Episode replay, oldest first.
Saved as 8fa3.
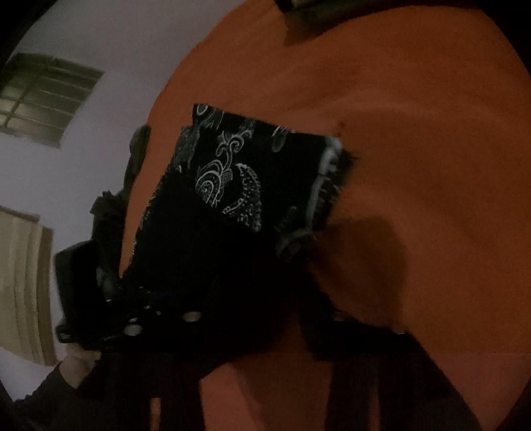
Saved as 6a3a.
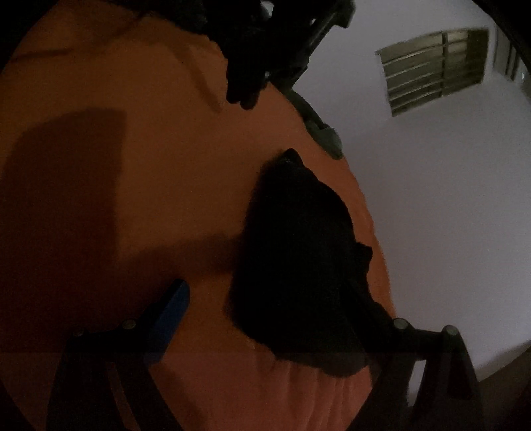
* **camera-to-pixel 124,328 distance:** 2.4 inches
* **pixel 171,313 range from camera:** 3.5 inches
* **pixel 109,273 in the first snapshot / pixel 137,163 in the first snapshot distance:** 14.2 inches
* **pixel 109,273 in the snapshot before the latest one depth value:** 19.8 inches
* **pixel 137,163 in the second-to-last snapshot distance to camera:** 20.4 inches
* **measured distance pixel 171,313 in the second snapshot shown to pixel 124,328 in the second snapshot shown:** 1.2 inches
